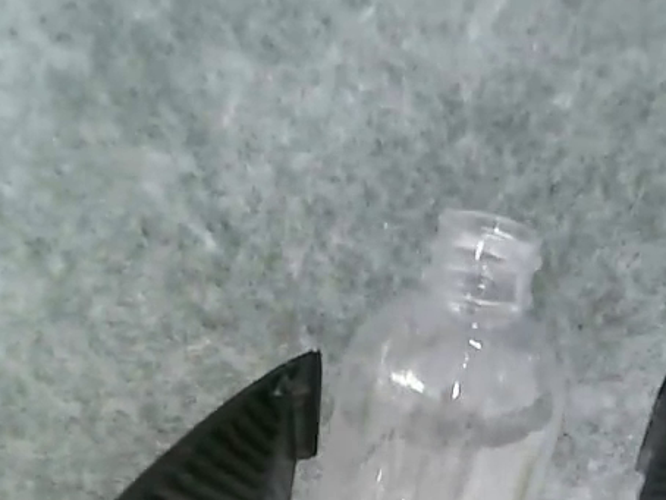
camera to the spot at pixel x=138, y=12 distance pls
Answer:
roughly 12.4 cm
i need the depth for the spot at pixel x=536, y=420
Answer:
roughly 14.7 cm
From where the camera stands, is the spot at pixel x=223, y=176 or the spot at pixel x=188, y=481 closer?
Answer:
the spot at pixel x=188, y=481
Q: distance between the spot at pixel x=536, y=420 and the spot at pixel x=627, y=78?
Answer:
roughly 7.6 cm
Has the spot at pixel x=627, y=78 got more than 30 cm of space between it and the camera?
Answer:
no
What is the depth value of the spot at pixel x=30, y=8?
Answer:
roughly 12.5 cm
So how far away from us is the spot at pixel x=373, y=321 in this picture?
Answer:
roughly 14.2 cm
